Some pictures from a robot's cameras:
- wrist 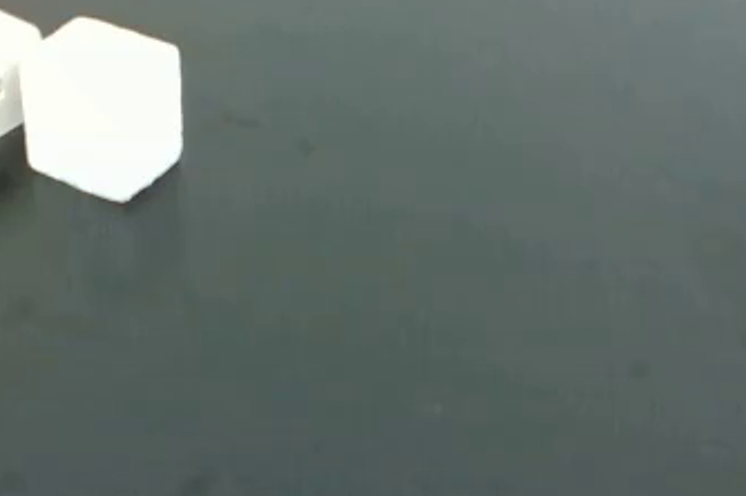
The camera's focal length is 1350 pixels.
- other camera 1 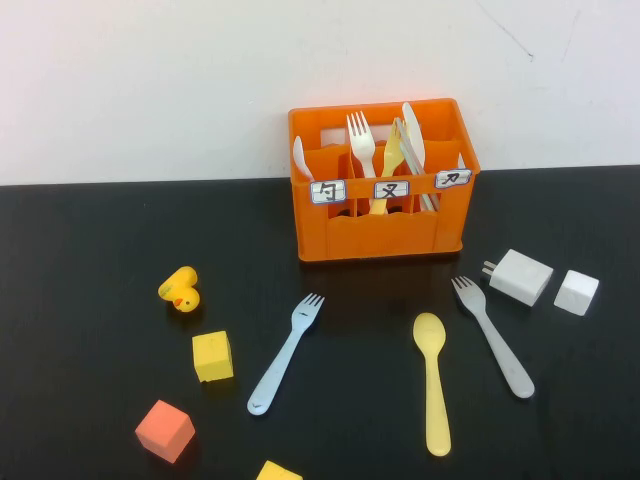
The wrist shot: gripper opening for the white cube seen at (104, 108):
4 centimetres
